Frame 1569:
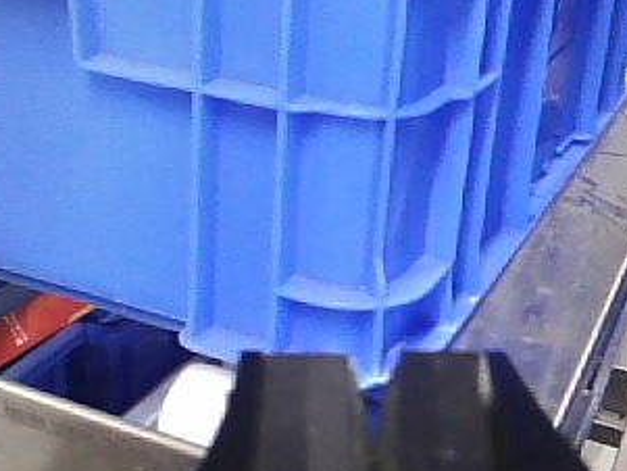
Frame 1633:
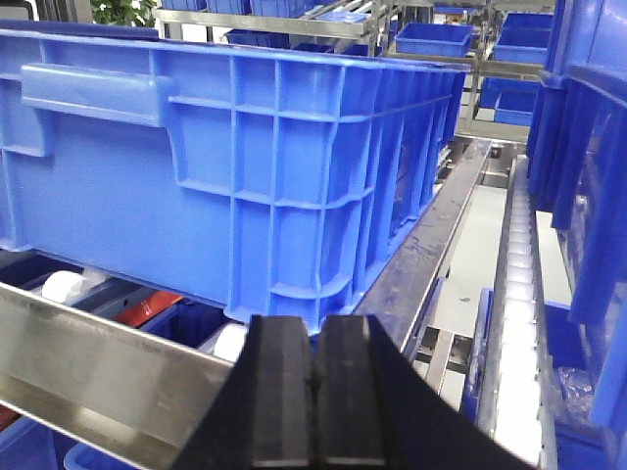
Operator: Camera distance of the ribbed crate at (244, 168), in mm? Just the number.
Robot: 279
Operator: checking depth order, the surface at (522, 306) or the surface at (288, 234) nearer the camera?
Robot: surface at (288, 234)
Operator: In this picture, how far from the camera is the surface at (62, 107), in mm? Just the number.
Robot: 292
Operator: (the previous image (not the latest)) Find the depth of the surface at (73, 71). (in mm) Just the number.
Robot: 306
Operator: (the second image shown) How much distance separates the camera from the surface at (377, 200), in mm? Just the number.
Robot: 368
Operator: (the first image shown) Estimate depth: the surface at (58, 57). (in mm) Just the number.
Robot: 306
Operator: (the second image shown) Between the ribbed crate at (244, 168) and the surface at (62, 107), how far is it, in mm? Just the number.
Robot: 119
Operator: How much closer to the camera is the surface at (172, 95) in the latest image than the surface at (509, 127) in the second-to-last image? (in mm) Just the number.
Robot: 100
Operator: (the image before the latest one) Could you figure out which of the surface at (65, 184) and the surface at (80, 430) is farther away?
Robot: surface at (65, 184)
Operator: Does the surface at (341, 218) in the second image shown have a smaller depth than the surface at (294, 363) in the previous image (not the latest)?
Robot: nope
